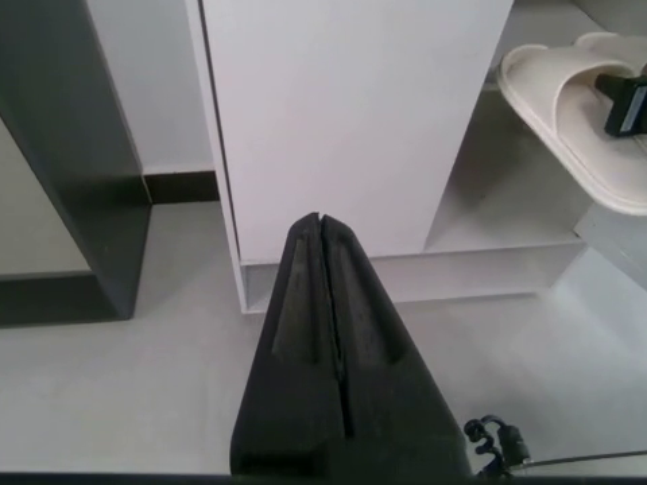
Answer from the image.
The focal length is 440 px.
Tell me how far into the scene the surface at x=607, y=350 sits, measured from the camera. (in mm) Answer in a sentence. The surface at x=607, y=350 appears at a camera distance of 736 mm.
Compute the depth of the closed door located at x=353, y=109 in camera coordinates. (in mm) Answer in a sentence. The range from the camera to the closed door located at x=353, y=109 is 434 mm.
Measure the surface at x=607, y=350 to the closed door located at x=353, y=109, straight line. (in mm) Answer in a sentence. The real-world distance between the surface at x=607, y=350 and the closed door located at x=353, y=109 is approximately 600 mm.
